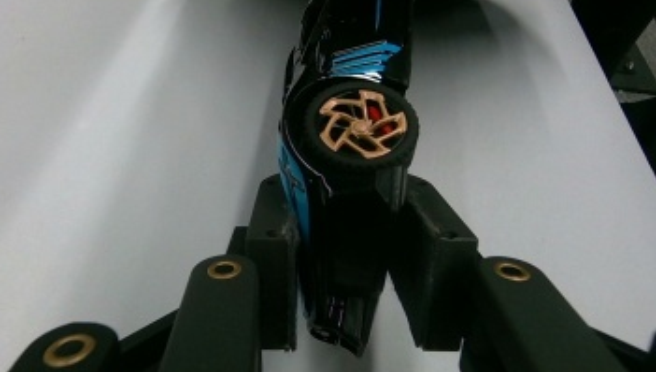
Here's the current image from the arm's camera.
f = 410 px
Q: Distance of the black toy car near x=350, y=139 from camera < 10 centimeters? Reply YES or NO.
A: YES
